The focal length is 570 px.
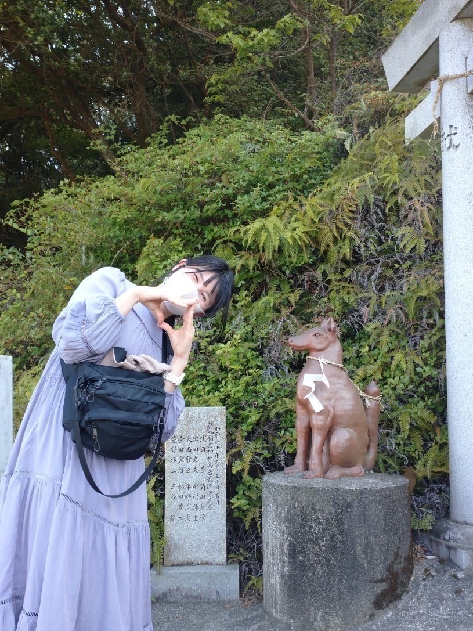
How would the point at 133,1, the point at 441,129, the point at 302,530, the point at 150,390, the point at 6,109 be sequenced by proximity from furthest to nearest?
the point at 6,109
the point at 133,1
the point at 441,129
the point at 302,530
the point at 150,390

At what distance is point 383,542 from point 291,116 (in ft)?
23.8

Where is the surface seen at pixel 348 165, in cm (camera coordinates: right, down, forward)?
(126, -170, 643)

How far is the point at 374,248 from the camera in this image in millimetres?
5678

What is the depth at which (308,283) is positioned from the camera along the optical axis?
590cm

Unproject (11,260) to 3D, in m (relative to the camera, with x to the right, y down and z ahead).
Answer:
(-3.05, -0.74, 7.77)

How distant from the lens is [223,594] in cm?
432

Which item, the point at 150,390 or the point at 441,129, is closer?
the point at 150,390

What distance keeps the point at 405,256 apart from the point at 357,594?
10.7 feet

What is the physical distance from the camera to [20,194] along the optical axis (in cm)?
1219

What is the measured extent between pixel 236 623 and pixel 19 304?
445 cm

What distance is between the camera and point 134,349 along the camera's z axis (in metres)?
2.27

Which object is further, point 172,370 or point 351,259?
point 351,259

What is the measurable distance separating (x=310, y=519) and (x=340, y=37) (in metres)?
8.11

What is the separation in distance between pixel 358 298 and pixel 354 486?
2.28m

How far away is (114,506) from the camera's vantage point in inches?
86.8

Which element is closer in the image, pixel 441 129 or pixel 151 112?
pixel 441 129

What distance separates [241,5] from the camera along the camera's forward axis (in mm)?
9354

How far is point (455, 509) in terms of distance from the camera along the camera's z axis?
4.30m

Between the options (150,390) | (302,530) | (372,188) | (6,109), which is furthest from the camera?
(6,109)

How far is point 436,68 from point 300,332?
8.53ft

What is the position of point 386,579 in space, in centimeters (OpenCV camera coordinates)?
(97, 170, 369)

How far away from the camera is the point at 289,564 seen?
3.73 m
